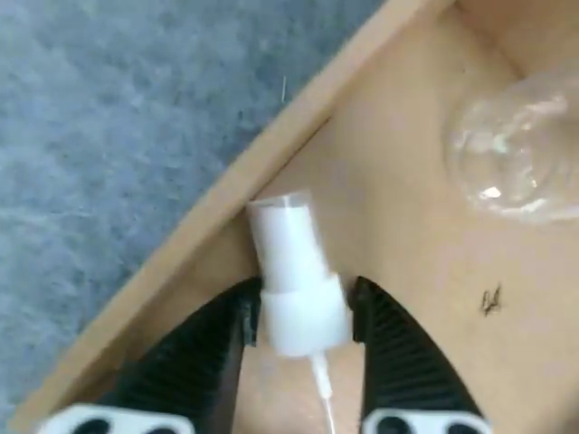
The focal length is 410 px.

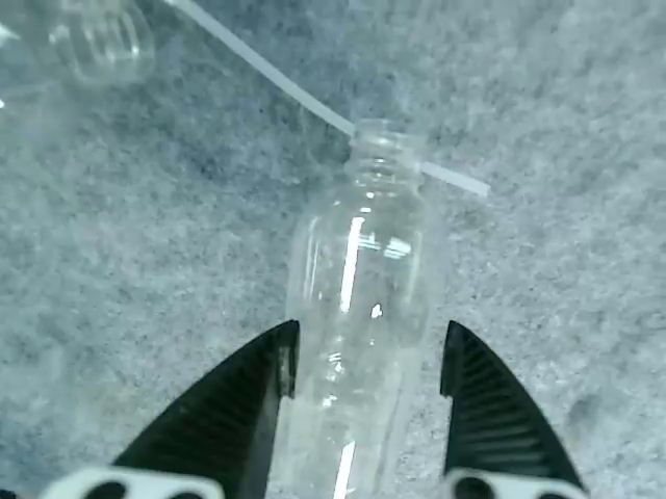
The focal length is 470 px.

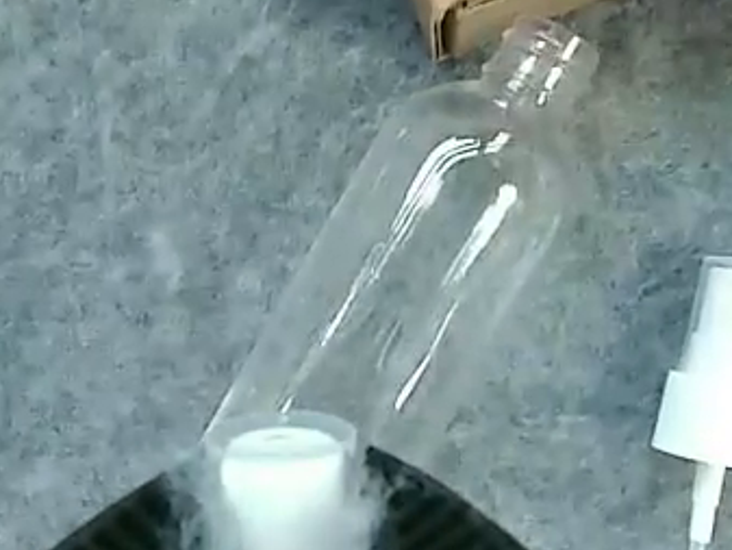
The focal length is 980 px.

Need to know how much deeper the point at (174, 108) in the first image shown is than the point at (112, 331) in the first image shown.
3.6 centimetres
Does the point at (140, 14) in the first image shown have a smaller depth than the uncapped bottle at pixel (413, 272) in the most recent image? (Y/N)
Y
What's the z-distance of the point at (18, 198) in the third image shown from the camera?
22.4 centimetres
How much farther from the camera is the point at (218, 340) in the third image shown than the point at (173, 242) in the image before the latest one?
7.1 centimetres
